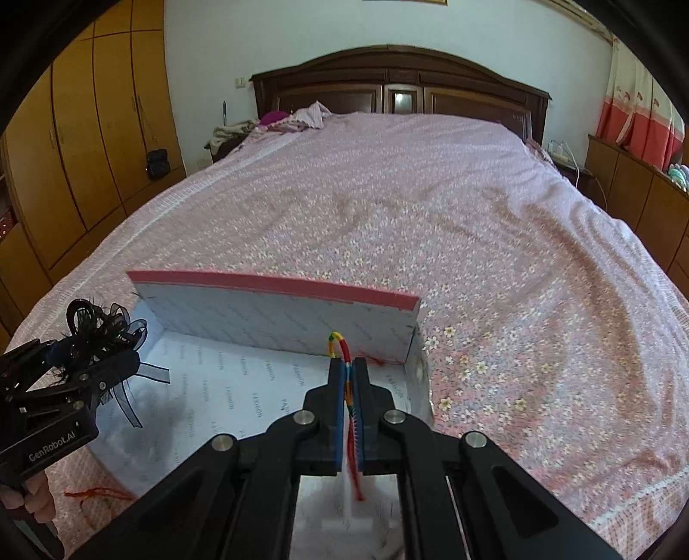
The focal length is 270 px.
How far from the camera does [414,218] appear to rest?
388mm

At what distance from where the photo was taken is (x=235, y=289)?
184 mm

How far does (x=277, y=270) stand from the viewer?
0.314 meters

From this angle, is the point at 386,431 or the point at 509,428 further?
the point at 509,428

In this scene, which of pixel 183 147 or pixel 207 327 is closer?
pixel 207 327

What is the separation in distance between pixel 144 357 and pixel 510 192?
71.4 centimetres

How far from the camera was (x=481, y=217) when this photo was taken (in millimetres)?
405

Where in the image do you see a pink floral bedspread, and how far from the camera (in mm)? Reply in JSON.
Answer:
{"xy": [431, 206], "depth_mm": 422}

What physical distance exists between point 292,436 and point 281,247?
0.320 metres

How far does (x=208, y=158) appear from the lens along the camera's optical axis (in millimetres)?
1832

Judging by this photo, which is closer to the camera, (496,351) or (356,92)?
(496,351)

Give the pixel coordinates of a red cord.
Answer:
(99, 493)

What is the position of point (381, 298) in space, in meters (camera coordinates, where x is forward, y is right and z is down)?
(0.158, 0.022, 0.000)

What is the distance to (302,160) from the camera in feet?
2.427

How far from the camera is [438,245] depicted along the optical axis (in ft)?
1.119

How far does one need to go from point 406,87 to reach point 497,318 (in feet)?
5.547

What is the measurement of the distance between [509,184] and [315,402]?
69.6 cm

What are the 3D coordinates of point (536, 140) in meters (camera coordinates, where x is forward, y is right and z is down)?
(1.216, 1.321, -1.092)

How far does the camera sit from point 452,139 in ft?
3.044

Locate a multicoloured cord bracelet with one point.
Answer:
[344, 348]
